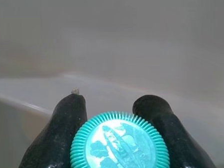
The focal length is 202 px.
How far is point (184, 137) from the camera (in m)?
0.065
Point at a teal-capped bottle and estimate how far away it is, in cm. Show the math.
Position in the image: (120, 160)
Endpoints: (70, 163), (169, 163)
Span in the image = 169 - 70 = 99 px
Real span: about 3.0 cm
Distance = focal length * real span / span in the image = 202 * 3.0 / 99 = 6.1 cm
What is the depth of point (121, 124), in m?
0.067
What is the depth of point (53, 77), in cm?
22.3
